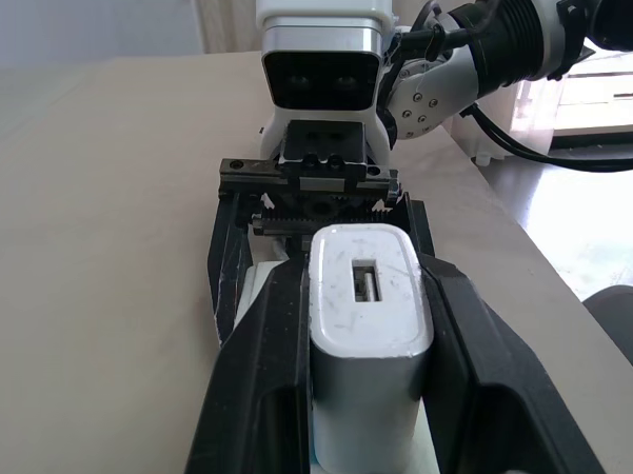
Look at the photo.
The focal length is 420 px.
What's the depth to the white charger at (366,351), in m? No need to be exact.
0.07m
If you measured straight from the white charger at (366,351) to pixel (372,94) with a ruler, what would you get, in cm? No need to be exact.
12cm
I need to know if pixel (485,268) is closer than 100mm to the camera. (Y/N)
N
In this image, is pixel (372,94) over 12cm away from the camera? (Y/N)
Y
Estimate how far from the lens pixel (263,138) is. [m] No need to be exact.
0.19m
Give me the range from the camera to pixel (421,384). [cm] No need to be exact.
8cm
